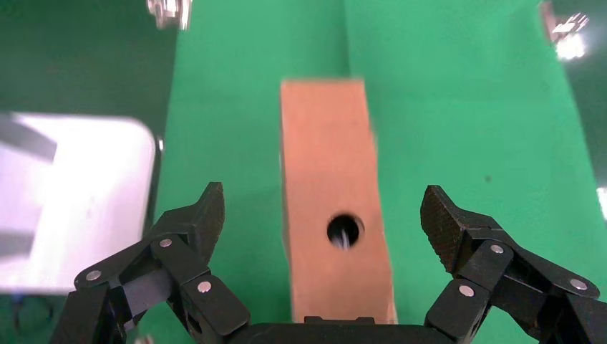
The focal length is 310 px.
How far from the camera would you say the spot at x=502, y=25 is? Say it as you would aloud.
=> twenty inches
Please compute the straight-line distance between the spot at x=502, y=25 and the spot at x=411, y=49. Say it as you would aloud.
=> six inches
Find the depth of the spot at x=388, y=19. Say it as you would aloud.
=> twenty-one inches
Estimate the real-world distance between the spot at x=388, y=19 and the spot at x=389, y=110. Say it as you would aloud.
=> seven inches
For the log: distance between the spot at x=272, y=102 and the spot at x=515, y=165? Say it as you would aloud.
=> fourteen inches
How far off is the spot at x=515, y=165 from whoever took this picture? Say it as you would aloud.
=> seventeen inches
